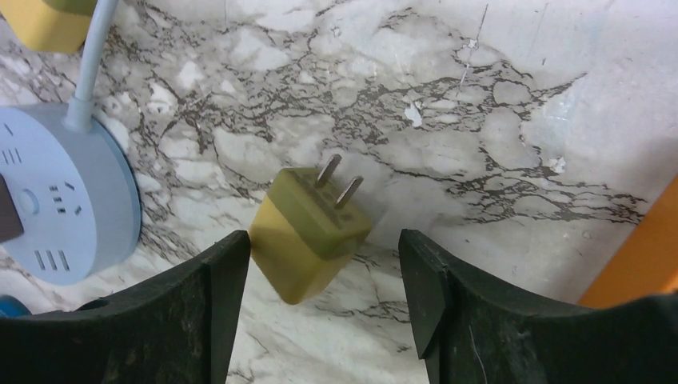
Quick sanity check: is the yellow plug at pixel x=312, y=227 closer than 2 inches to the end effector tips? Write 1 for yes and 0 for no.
1
